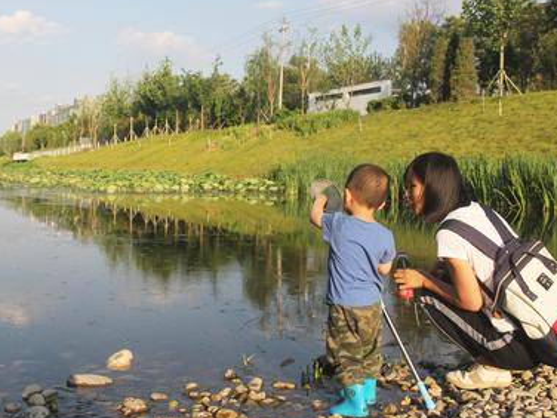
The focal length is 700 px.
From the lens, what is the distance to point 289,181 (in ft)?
94.1

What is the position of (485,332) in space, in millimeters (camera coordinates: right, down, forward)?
(1396, 837, 4888)

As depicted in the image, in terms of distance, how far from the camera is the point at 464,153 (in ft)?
95.1

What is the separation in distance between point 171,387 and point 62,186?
33188 millimetres

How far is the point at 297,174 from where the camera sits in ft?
92.8

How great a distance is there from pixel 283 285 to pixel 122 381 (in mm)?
4220

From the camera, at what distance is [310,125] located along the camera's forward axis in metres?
42.1

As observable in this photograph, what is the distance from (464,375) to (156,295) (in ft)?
14.6

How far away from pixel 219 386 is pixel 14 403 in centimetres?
149

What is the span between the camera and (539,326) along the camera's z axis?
461 cm

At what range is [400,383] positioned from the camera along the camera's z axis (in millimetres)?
5448

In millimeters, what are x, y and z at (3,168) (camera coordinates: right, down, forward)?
(-25282, -3734, 62963)

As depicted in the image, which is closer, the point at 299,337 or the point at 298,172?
the point at 299,337

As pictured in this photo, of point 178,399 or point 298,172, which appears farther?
point 298,172

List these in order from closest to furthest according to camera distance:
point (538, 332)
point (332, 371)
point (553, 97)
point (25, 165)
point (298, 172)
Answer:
point (538, 332) → point (332, 371) → point (298, 172) → point (553, 97) → point (25, 165)

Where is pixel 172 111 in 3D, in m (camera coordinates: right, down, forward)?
(-9.63, -8.81, 62.90)

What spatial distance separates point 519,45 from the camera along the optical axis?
45.5 m

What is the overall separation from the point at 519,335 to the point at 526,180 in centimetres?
1609

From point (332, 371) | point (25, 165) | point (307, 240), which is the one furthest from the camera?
point (25, 165)

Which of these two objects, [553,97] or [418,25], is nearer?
[553,97]

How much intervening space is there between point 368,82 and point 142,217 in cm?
4333

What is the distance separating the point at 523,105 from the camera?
3375 centimetres

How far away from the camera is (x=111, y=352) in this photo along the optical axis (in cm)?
619
